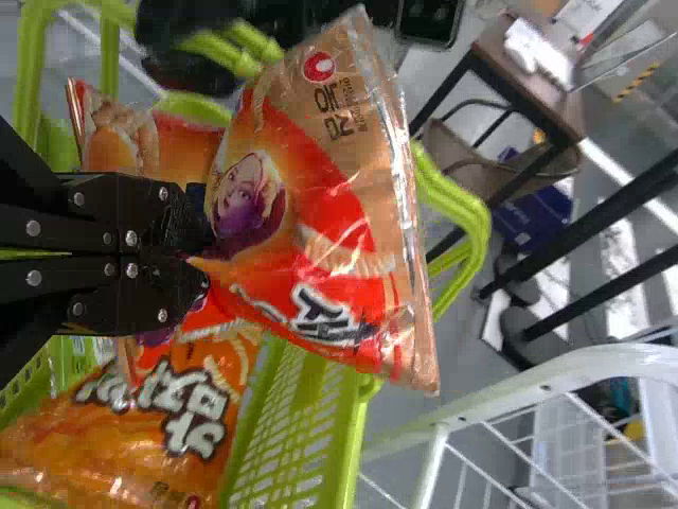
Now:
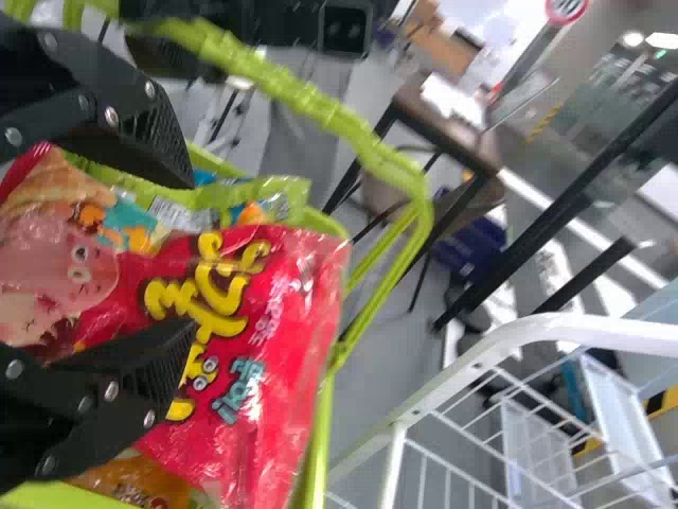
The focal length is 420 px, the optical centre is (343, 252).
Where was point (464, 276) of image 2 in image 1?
[518, 244]
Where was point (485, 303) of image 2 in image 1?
[537, 277]
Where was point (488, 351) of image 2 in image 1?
[562, 376]
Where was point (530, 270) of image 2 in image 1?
[591, 247]
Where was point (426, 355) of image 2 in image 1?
[467, 323]
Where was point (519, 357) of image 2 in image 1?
[565, 336]
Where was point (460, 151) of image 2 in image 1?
[538, 112]
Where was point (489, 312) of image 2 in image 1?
[540, 286]
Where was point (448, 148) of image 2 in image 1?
[524, 107]
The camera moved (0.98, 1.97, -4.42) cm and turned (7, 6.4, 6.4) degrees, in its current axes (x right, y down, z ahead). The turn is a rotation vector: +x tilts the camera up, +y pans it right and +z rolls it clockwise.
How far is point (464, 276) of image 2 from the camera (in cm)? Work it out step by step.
In image 1: (518, 244)
Lens distortion: small
Corrected for the turn = (518, 244) rotated by (-7, -6.4, -6.4) degrees = (466, 278)
Parallax in x = 466 - 464 = 2 px, too small to triangulate
Depth: about 261.7 cm
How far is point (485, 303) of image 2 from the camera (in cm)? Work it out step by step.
In image 1: (537, 277)
Lens distortion: small
Corrected for the turn = (537, 277) rotated by (-7, -6.4, -6.4) degrees = (489, 308)
Parallax in y = 308 - 303 = 5 px, too small to triangulate
Depth: about 256.4 cm
